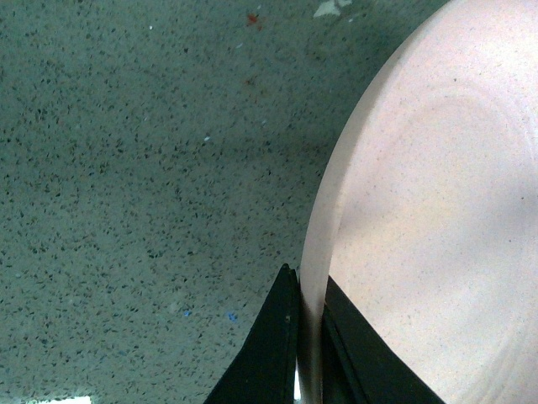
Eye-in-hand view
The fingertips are 11.3cm off the floor.
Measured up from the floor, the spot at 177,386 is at 0.0cm.
